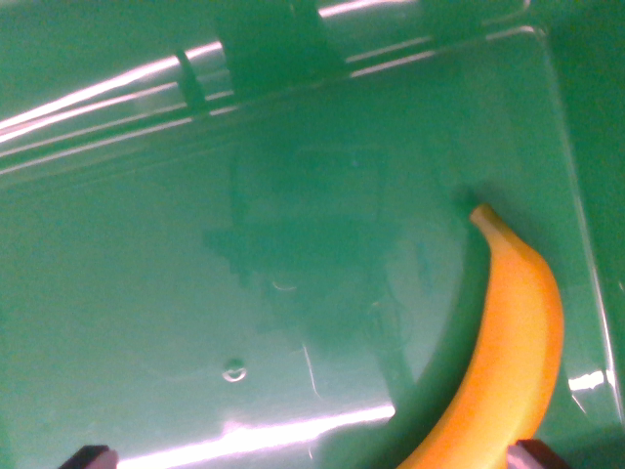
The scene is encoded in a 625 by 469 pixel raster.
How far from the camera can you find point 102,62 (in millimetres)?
256

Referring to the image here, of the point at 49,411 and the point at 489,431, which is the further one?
the point at 49,411

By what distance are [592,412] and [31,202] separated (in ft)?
0.914

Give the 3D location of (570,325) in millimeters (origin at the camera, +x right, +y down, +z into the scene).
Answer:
(120, 40, 285)

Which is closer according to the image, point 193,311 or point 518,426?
point 518,426

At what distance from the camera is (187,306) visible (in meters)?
0.273

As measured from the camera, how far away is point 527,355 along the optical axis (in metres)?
0.245

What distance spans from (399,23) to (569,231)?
0.399ft

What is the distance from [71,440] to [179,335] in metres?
0.070

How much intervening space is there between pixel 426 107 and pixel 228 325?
5.25 inches

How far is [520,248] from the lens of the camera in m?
0.254

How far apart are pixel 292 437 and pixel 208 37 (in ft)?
0.606

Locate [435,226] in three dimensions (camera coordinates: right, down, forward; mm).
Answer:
(54, -7, 273)

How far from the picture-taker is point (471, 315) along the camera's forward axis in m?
0.279

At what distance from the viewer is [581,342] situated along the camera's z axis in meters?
0.286

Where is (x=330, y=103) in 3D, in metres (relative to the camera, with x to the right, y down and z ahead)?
(0.006, -0.061, 0.263)

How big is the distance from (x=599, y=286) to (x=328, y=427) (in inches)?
5.64

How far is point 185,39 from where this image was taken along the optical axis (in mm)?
254

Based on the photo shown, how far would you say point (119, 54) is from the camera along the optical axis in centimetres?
25.5

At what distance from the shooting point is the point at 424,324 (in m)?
0.279

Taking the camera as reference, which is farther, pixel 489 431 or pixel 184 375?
pixel 184 375
